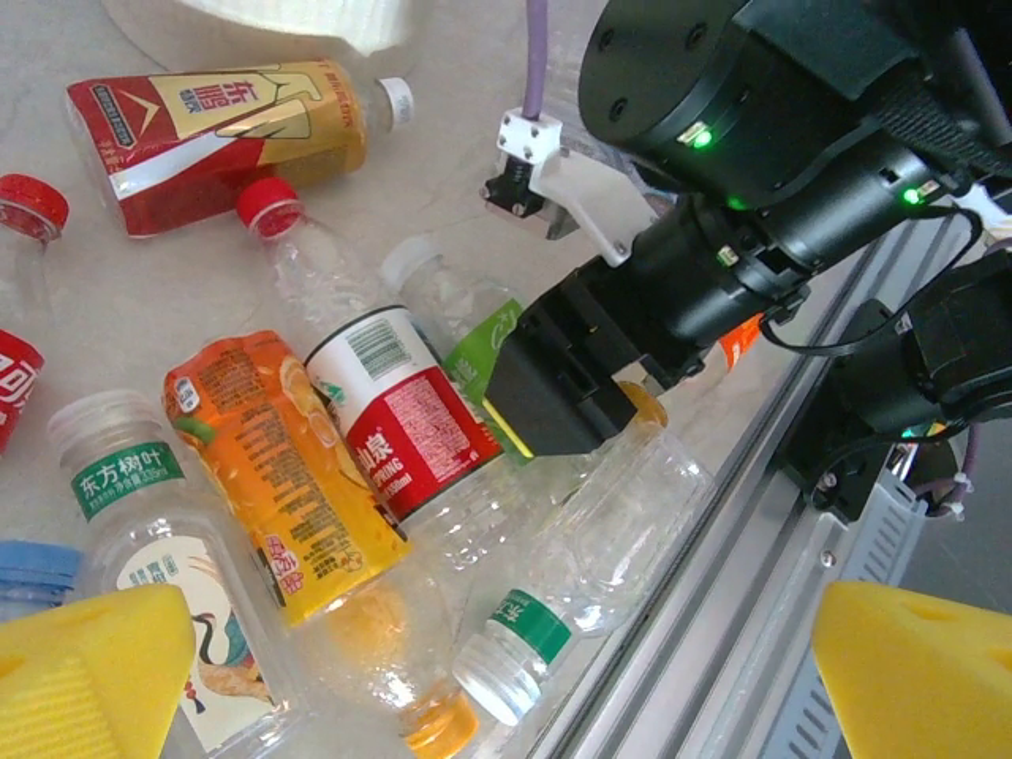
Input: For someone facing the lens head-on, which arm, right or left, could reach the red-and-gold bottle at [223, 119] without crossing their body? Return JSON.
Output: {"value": "right"}
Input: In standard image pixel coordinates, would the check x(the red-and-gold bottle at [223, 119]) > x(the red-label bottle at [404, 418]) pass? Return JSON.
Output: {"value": "no"}
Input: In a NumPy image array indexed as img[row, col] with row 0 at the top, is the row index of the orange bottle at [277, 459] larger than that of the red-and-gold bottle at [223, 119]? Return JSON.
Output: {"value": "yes"}
